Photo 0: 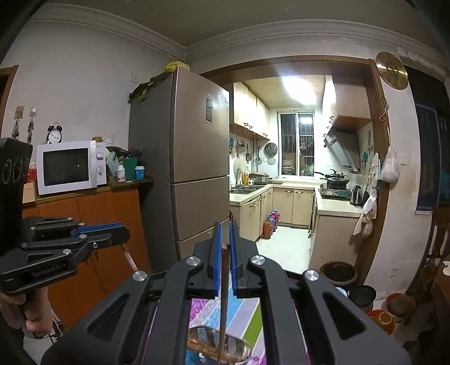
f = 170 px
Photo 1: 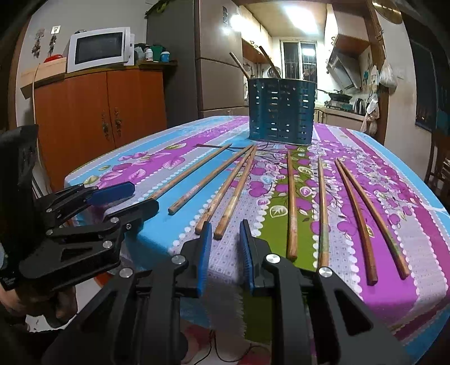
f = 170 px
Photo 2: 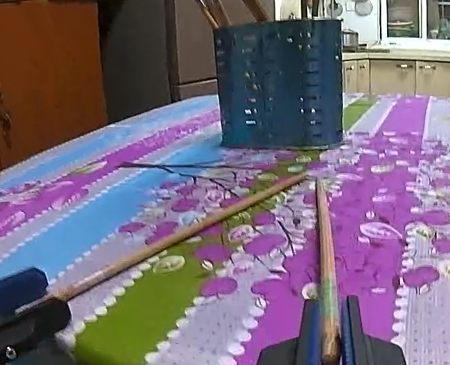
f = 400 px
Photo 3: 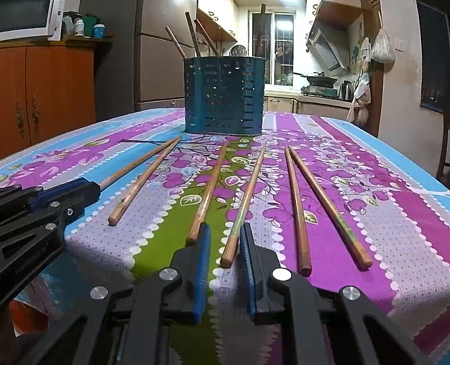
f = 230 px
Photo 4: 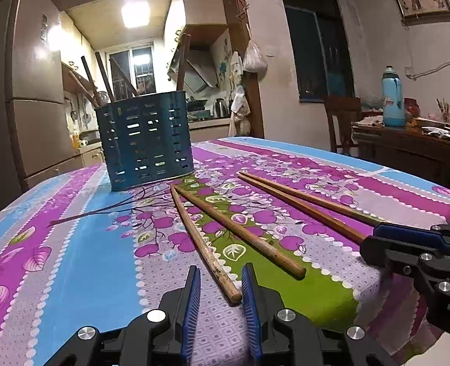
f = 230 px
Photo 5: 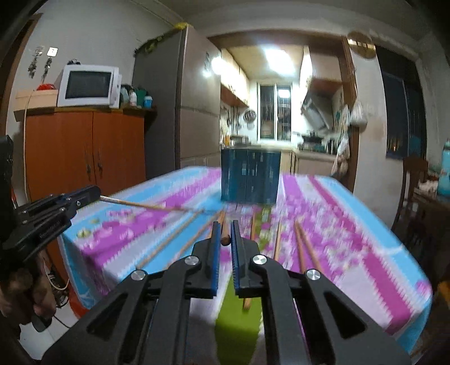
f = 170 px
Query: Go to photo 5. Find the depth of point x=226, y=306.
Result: 0.15 m
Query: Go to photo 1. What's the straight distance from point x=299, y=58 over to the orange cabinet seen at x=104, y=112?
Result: 3.69 m
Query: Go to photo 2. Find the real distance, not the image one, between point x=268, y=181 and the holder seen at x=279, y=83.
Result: 0.12 m
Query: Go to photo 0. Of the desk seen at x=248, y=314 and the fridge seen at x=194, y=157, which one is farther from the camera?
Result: The fridge
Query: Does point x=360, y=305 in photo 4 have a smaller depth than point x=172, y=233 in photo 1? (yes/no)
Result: Yes
